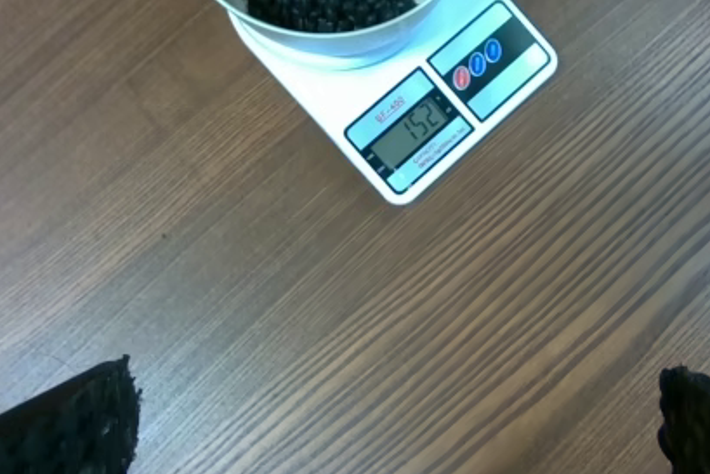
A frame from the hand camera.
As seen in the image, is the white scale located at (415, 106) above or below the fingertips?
above
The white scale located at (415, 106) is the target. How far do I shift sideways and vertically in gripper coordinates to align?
0.2 cm to the right, 3.7 cm down
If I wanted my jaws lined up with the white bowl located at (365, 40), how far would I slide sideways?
2.5 cm to the left
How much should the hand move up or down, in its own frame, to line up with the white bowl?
1.4 cm up
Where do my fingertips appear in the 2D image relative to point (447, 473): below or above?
above
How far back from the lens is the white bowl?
29.9 cm
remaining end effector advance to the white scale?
28.2 cm
